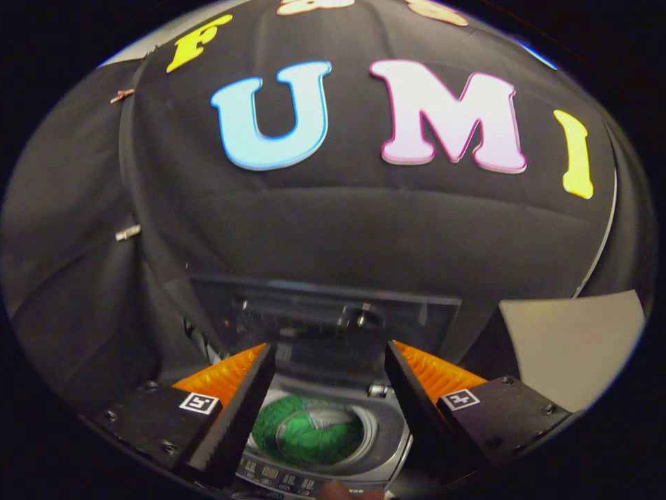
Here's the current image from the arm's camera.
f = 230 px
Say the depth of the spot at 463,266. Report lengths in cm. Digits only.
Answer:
52
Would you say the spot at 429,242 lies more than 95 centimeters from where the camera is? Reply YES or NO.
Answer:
NO
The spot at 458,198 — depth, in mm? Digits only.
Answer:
443
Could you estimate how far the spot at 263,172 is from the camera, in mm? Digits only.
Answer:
509
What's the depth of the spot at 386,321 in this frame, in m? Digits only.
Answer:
0.22
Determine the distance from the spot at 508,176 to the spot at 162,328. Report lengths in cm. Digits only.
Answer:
140
